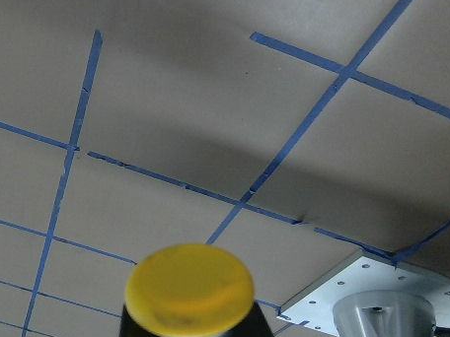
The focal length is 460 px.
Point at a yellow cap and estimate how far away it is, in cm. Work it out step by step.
Location: (188, 293)
Edges: (125, 293), (253, 293)
Size in pixels = 253 − 125 = 128 px
True size ≈ 4.2 cm
Depth = focal length × true size ÷ size in pixels = 460 × 4.2 ÷ 128 = 15.1 cm
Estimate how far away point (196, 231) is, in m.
0.690
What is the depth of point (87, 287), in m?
0.897
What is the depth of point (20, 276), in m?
0.906
